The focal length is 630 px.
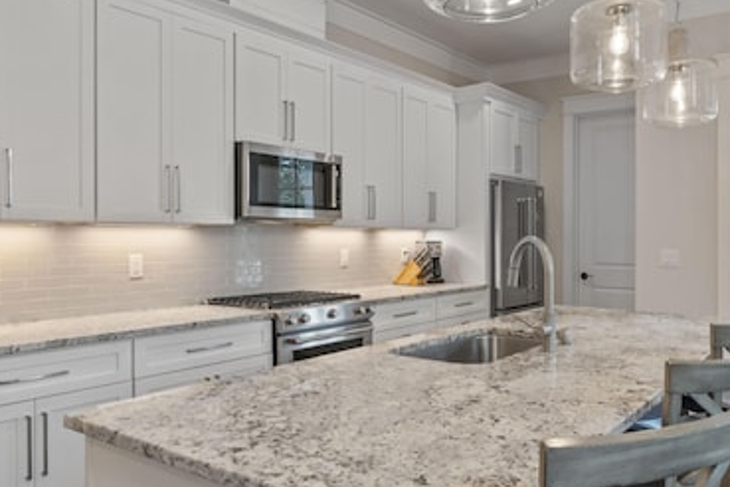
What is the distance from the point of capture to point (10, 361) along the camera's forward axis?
246cm

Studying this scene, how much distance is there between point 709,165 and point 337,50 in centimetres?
264

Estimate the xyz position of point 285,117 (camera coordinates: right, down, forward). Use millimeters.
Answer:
(-455, -746, 3806)

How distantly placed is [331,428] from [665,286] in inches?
148

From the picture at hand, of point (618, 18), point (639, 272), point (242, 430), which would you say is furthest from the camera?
point (639, 272)

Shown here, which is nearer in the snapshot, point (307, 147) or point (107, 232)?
point (107, 232)

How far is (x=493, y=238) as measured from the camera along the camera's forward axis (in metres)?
5.05

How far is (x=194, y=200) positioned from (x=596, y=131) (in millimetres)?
3695

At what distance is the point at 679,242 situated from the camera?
4.31 m

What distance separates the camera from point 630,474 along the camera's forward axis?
2.72ft

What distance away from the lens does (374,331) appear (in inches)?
156

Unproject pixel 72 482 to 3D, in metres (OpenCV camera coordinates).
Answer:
(-1.12, 0.92, 2.63)

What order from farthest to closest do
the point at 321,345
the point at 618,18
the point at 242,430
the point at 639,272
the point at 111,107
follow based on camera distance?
the point at 639,272 > the point at 321,345 > the point at 111,107 > the point at 618,18 > the point at 242,430

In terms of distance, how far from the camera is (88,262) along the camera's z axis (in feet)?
10.6

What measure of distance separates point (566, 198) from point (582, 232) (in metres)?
0.34

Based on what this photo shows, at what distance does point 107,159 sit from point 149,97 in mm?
375

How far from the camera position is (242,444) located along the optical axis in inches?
49.7

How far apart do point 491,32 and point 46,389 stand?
4.04 m

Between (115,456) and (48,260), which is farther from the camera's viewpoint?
(48,260)

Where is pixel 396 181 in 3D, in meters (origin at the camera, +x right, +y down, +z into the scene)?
(0.24, -0.45, 4.60)

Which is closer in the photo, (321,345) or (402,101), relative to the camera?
(321,345)

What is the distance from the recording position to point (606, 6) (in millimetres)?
2272

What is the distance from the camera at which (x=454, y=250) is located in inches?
205
